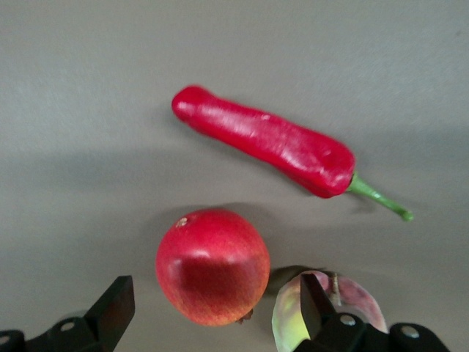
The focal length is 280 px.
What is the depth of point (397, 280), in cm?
23.6
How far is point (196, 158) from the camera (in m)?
0.224
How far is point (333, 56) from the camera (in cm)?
20.9
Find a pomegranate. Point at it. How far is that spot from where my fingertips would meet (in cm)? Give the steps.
Where the fingertips would meet: at (217, 280), depth ≈ 16.4 cm
Pomegranate: at (212, 265), depth ≈ 16.6 cm
Ahead = object depth − fingertip depth = 16.6 − 16.4 = 0.2 cm
Right of the fingertips ≈ -0.3 cm
Down from the fingertips ≈ -0.8 cm
Total distance = √(ahead² + right² + down²) = √(0.2² + (-0.3)² + (-0.8)²) = 0.9 cm
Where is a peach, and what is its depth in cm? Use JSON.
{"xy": [289, 323], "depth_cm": 18.8}
